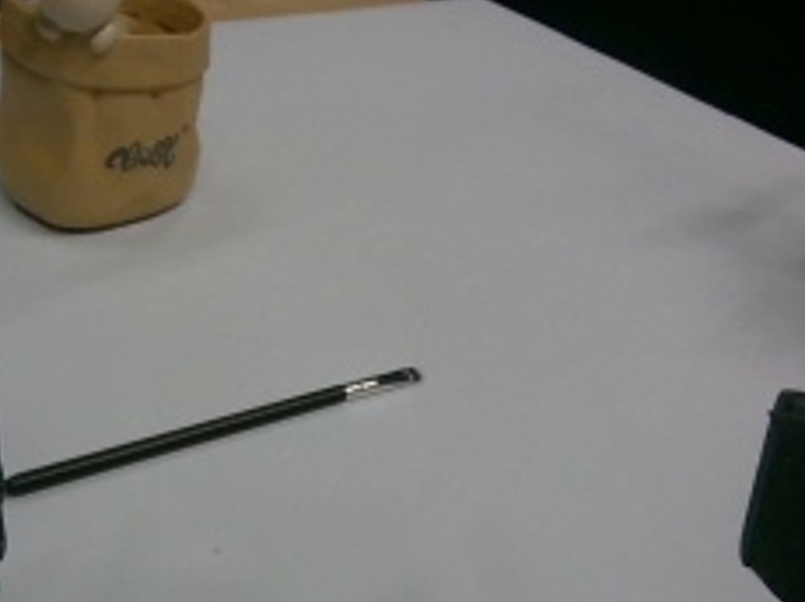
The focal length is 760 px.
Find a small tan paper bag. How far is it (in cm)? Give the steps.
Location: (96, 113)
Edge pixels: (1, 95), (196, 110)
Size in pixels = √((196 − 1)² + (110 − 95)²) = 196 px
True size ≈ 7.3 cm
Depth = focal length × true size / size in pixels = 760 × 7.3 / 196 = 28.3 cm
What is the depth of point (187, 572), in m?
0.204
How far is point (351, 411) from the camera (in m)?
0.263
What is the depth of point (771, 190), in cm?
49.7
